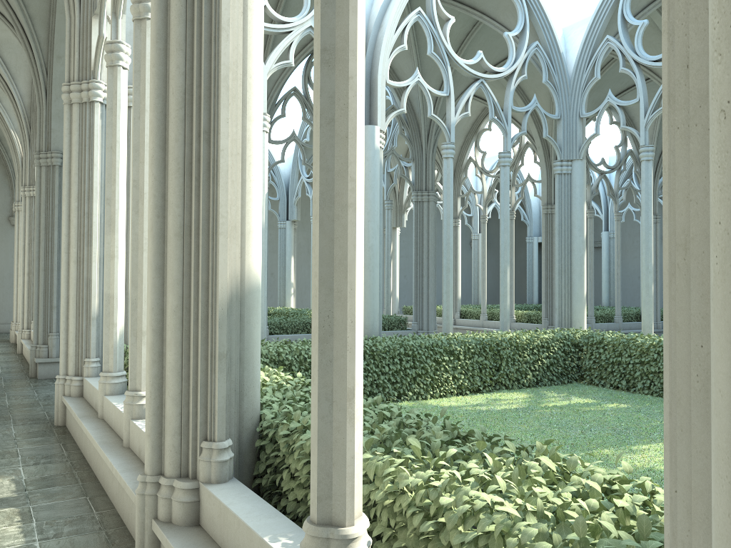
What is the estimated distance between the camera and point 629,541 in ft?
5.75

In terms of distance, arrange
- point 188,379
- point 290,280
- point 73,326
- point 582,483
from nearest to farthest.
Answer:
point 582,483, point 188,379, point 73,326, point 290,280

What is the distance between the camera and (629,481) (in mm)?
2465

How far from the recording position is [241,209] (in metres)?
3.74

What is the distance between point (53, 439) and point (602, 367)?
7988 millimetres

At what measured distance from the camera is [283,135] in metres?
25.0

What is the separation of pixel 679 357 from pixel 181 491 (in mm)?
2981

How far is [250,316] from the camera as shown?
12.3 feet

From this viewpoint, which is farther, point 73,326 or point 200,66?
point 73,326

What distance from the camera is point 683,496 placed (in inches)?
42.5

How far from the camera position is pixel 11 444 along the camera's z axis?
21.5 ft

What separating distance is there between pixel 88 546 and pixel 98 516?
0.55 meters

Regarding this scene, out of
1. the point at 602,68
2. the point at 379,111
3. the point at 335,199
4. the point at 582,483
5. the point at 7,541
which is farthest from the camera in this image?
the point at 602,68

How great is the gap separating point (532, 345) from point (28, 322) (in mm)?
12063

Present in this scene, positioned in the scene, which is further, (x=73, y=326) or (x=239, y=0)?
(x=73, y=326)

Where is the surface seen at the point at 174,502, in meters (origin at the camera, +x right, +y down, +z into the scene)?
(-1.04, 1.24, 3.43)

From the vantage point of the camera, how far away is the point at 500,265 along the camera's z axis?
440 inches

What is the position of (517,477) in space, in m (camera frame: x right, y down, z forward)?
(0.58, 0.78, 2.42)

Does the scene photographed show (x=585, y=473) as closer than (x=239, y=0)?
Yes

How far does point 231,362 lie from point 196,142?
1.24 metres

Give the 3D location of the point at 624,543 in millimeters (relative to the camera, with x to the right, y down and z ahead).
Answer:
(715, 743, 1745)

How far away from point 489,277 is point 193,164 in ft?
103

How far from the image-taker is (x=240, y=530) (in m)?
2.89
